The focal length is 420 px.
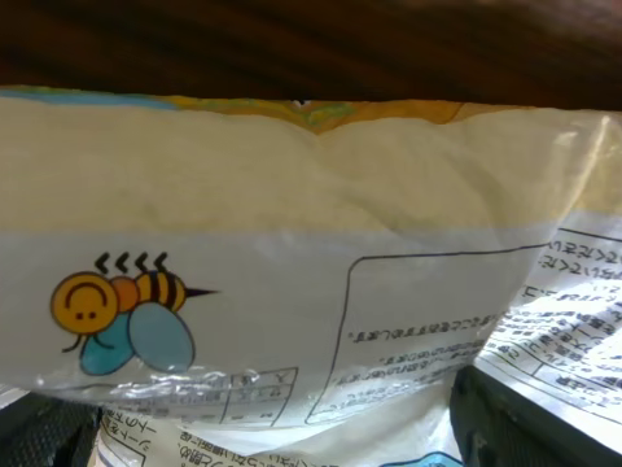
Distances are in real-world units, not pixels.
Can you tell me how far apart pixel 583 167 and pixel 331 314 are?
0.05 m

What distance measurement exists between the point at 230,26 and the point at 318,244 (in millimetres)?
43

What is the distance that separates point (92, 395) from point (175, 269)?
1.06 inches

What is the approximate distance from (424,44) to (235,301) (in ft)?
0.19

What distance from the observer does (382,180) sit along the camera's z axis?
0.215ft

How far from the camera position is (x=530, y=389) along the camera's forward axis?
97 millimetres

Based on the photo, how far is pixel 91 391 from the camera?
64mm

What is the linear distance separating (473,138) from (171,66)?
2.18 inches

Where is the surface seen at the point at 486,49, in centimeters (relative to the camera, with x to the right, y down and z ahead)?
(3.3, -3.4, 8.1)

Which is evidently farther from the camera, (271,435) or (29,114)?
(271,435)

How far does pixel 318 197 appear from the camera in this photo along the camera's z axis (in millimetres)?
62

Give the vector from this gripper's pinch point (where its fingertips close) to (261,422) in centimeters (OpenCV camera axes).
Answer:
(-0.2, 0.3, -1.3)

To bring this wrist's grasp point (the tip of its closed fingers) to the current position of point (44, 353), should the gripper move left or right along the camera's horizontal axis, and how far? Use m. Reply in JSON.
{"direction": "left", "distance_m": 0.031}

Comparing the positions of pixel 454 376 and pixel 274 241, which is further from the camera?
pixel 454 376

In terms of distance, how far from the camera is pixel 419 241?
66mm

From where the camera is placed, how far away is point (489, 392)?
0.271ft

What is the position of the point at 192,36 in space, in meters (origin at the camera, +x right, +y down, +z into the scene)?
(-0.022, -0.036, 0.074)

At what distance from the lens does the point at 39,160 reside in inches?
2.13

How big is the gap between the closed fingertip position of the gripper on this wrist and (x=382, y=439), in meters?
0.03

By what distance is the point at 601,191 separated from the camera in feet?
0.24

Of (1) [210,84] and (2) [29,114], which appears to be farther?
(1) [210,84]

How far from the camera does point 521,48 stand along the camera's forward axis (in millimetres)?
81

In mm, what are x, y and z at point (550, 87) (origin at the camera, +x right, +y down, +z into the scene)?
(46, -29, 86)
